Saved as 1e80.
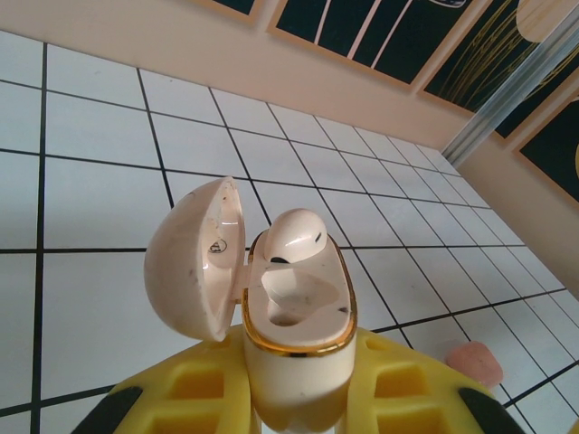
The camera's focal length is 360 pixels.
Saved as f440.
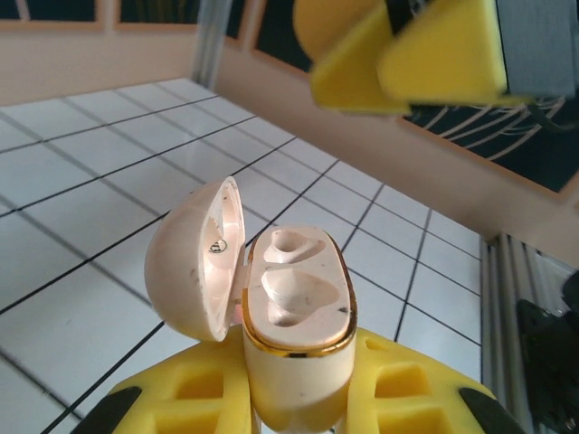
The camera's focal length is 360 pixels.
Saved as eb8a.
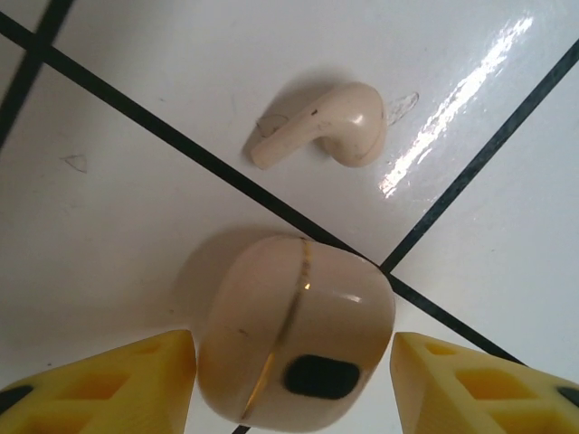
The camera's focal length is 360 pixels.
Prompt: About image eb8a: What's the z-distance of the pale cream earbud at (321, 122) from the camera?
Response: Around 0.075 m.

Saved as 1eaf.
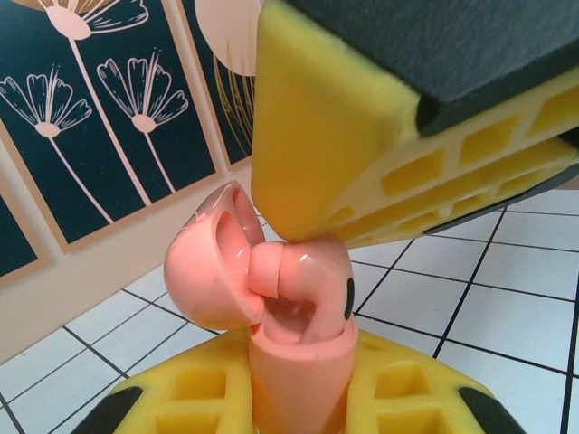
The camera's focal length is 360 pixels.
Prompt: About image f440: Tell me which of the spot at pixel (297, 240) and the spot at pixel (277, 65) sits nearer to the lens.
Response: The nearer one is the spot at pixel (297, 240).

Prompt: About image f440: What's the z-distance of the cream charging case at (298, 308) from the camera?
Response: Roughly 0.075 m.

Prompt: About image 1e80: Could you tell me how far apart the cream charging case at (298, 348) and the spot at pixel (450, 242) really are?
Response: The distance is about 0.547 m.

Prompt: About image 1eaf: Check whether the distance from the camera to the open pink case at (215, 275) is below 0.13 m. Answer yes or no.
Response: yes

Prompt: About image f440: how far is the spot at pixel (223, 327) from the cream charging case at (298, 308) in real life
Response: 0.016 m or so.

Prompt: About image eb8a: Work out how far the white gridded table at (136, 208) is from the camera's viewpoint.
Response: Its depth is about 0.091 m.

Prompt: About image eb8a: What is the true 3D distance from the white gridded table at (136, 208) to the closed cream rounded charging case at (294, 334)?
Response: That's roughly 0.051 m.

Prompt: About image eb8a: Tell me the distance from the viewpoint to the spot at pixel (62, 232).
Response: Estimated at 0.091 m.

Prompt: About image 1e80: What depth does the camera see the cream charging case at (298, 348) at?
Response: Estimated at 0.063 m.

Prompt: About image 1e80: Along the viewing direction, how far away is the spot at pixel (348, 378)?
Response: Around 0.069 m.

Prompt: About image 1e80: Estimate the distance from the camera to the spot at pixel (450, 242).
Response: The spot at pixel (450, 242) sits about 0.550 m away.

